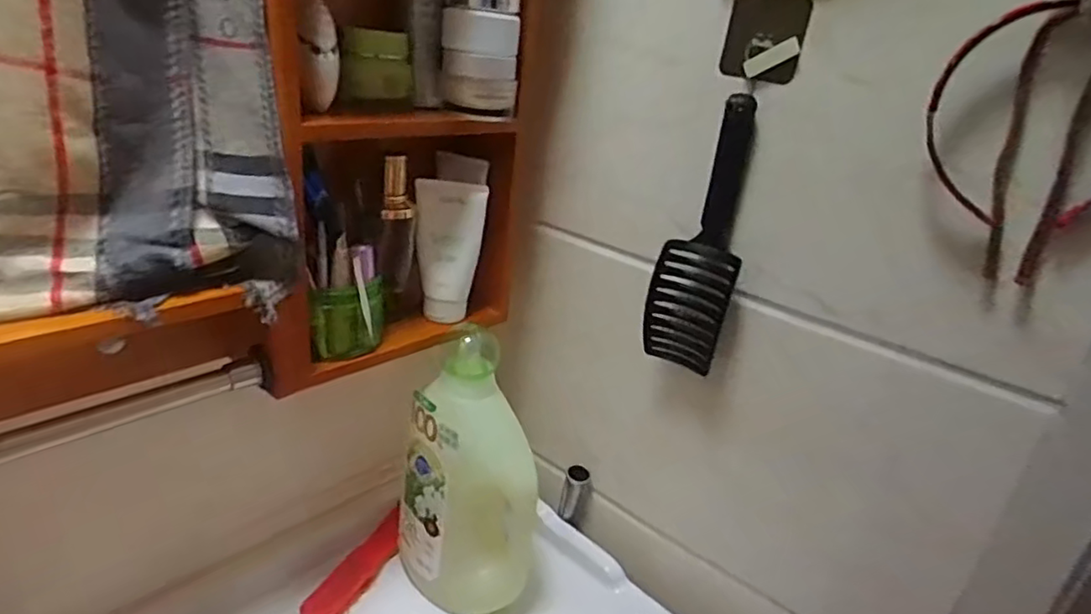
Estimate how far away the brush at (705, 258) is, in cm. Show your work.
Edge pixels: (752, 94), (668, 361)
Physical size across the line of sight ~ 25.5 cm
Size in pixels = sqrt((752 - 668)**2 + (361 - 94)**2) = 280 px
Focal length ~ 630 px
Distance from the camera = focal length * physical size / size in pixels = 630 * 25.5 / 280 = 57.4 cm
